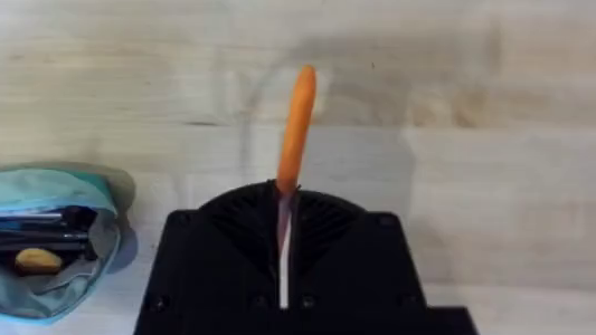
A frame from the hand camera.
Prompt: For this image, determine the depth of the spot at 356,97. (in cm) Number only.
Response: 34.8

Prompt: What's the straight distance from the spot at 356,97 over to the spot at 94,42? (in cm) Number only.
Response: 23.0

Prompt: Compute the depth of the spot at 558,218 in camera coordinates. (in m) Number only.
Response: 0.361

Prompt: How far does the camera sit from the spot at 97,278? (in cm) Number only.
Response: 31.6

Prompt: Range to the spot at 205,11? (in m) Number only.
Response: 0.338

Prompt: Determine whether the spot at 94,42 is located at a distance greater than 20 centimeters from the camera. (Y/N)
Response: Y

